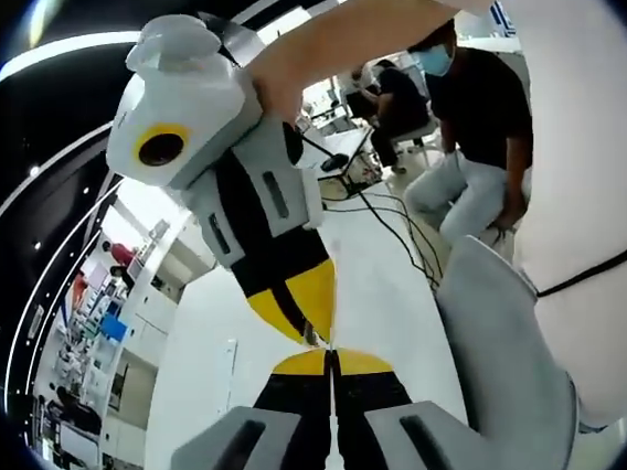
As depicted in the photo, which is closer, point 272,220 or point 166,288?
point 272,220

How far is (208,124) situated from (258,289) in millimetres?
94

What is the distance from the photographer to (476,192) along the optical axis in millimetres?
692

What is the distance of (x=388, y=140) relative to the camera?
185.5 cm

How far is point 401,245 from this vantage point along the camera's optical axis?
1.822 feet

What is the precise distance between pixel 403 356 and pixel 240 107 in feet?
1.45

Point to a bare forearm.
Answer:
(343, 35)

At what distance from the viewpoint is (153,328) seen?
1936 millimetres

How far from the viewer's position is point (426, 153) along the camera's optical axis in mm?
1902

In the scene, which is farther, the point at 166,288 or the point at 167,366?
the point at 166,288

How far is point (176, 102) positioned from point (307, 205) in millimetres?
81

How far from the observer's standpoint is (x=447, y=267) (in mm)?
362

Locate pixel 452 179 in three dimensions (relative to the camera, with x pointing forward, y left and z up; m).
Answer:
(0.847, -0.585, 0.241)

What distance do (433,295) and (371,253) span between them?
21.5 cm

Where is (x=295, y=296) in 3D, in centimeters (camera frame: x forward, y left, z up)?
(12.4, 1.0, -3.3)

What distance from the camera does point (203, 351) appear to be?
714 mm

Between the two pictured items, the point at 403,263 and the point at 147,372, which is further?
the point at 147,372

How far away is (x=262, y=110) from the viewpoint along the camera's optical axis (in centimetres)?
11.1
